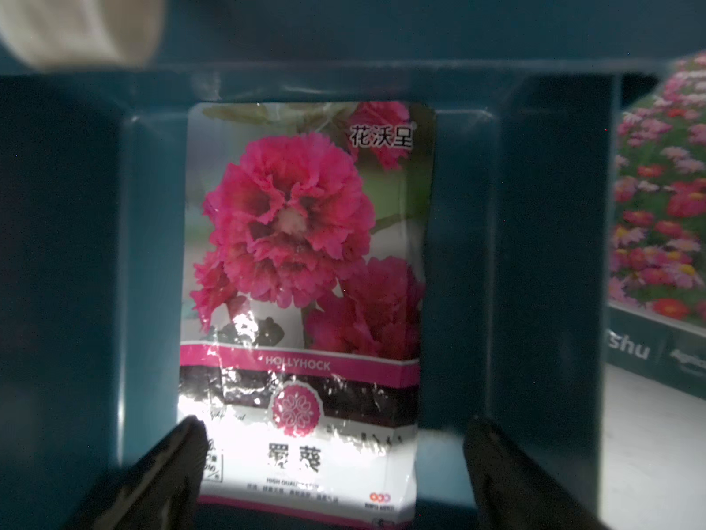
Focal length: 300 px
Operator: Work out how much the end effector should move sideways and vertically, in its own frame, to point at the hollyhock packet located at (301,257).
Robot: Left by 12 millimeters, then up by 31 millimeters.
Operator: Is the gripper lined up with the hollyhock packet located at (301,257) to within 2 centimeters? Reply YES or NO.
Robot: NO.
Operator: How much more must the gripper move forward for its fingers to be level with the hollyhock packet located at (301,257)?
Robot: 58 millimeters.
